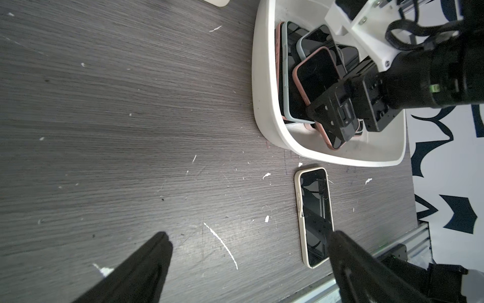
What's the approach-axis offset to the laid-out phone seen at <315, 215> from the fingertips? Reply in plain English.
5.9 in in the pointing direction.

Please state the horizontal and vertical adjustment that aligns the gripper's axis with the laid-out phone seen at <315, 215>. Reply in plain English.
It's 4.7 in right and 5.7 in down.

